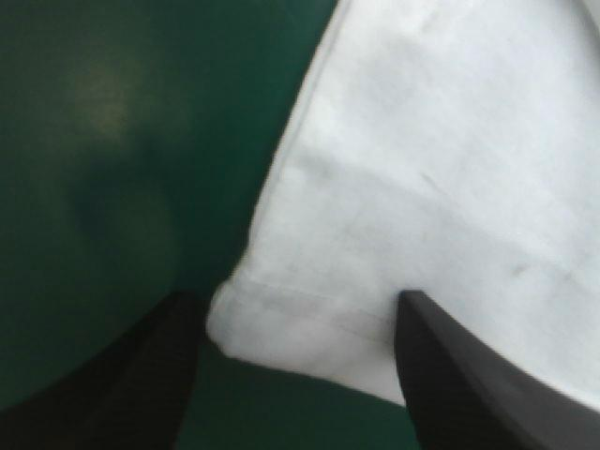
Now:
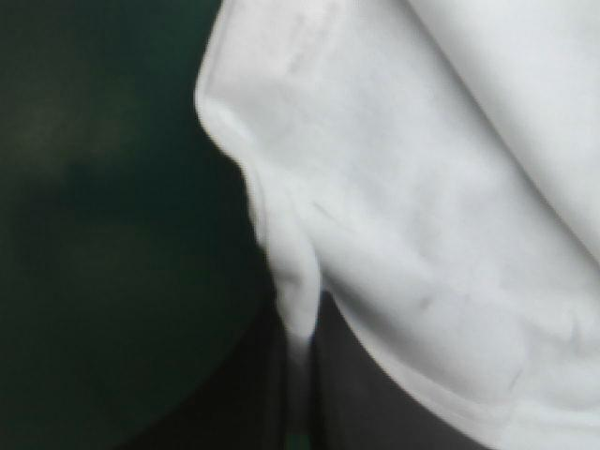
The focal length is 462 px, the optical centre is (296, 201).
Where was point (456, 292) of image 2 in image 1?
[552, 270]
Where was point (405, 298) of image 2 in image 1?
[499, 269]
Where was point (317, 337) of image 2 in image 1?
on the gripper
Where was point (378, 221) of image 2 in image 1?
[483, 187]
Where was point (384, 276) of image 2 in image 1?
[482, 243]
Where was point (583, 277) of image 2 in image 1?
out of view
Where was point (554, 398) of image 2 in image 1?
out of view
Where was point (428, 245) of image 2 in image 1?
[531, 217]
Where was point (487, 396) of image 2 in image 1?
[567, 381]
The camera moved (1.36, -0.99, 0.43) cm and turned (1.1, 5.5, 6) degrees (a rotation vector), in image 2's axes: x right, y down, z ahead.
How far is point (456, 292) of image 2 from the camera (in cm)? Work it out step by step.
Same point in image 1: (552, 270)
Lens distortion: small
Corrected for the turn = (552, 270) rotated by (-1.1, -5.5, -6) degrees = (503, 252)
Parallax in x = 503 − 456 = 47 px
Pixels from centre = 503 − 296 = 207 px
Depth = (focal length × move right − pixels from centre × move ahead) ÷ parallax = (462 × 1.36 − 207 × 0.43) ÷ 47 = (628.32 − 89.01) ÷ 47 = 539.31 ÷ 47 = 11.5 cm
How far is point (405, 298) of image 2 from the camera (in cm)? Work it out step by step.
Same point in image 1: (499, 269)
Lens distortion: small
Corrected for the turn = (499, 269) rotated by (-1.1, -5.5, -6) degrees = (455, 257)
Parallax in x = 455 − 405 = 50 px
Pixels from centre = 455 − 296 = 159 px
Depth = (focal length × move right − pixels from centre × move ahead) ÷ parallax = (462 × 1.36 − 159 × 0.43) ÷ 50 = (628.32 − 68.37) ÷ 50 = 559.95 ÷ 50 = 11.2 cm
